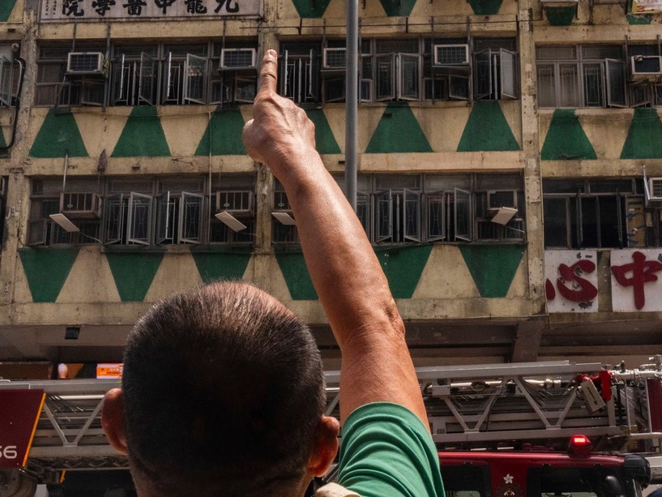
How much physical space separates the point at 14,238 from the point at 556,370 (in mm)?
11965

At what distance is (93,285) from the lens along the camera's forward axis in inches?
880

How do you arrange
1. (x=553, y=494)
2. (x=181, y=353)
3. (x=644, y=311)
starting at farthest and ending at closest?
(x=644, y=311) > (x=553, y=494) > (x=181, y=353)

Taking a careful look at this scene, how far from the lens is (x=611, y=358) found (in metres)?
22.9

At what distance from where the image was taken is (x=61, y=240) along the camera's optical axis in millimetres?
22726

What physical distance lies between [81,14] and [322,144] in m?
5.48

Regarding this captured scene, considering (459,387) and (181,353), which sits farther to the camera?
(459,387)

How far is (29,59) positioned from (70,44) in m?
0.81

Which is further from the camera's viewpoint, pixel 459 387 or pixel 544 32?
pixel 544 32

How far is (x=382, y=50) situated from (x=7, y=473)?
1198 centimetres

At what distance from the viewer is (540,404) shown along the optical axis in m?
14.6

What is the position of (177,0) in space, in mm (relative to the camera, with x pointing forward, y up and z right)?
(23626, 4727, -2929)

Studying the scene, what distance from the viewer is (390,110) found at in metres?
22.8

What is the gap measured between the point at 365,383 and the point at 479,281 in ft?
65.8

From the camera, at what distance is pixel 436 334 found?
22.6m

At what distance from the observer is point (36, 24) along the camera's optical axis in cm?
2365

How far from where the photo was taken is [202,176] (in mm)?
22858

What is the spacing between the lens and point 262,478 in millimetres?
1582

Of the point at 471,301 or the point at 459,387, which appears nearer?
the point at 459,387

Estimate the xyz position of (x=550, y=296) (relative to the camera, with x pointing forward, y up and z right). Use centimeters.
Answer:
(2148, -82, 381)

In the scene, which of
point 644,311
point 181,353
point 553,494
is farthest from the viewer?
point 644,311

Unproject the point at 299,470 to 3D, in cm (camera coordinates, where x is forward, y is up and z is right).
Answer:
(162, -29, -4)

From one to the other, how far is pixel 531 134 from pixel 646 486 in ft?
32.1
